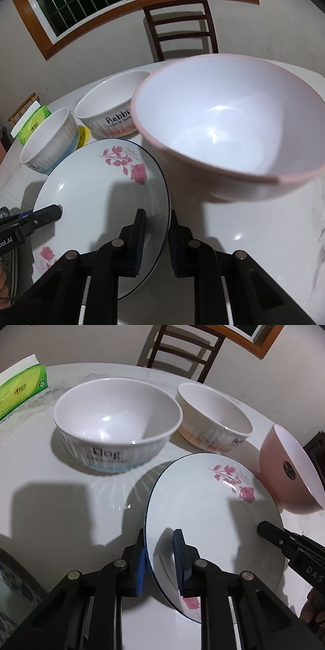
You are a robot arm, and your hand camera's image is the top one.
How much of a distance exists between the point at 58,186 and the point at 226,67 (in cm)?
24.1

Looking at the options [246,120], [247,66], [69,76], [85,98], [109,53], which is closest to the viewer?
[247,66]

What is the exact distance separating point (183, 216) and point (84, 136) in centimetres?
21.3

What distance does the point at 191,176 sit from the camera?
2.86 inches

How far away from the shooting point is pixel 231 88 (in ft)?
0.462

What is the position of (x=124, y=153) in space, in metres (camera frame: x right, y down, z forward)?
(-0.039, -0.009, 0.156)

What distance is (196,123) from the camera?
0.516 feet

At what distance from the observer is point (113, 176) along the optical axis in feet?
0.530

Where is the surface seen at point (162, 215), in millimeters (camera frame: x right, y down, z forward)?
(0, 39, 108)

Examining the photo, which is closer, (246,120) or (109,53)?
(246,120)

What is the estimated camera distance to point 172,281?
3.70 inches

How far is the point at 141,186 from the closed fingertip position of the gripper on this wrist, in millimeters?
31

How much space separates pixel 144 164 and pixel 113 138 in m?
0.050

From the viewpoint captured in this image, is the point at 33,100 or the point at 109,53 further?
the point at 33,100

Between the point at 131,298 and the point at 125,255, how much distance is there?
0.070 m

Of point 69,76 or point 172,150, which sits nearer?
point 172,150

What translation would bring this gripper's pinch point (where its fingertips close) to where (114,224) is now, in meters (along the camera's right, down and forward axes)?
(-0.041, 0.014, 0.009)

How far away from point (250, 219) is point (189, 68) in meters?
0.149

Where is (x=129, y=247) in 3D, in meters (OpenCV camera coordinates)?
(-0.017, 0.045, 0.072)

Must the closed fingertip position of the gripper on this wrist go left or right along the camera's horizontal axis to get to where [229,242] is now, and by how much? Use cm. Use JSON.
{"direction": "right", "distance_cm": 6.0}

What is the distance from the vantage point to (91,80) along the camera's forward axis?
0.961 meters

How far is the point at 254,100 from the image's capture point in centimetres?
13.6

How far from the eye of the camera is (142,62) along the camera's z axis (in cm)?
86.6

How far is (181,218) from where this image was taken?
0.125m

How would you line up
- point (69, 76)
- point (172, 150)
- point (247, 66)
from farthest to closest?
point (69, 76)
point (247, 66)
point (172, 150)

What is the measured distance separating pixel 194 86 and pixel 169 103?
0.035 m

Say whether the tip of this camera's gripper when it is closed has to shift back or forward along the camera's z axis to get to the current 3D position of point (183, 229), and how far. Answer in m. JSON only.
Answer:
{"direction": "back", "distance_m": 0.038}
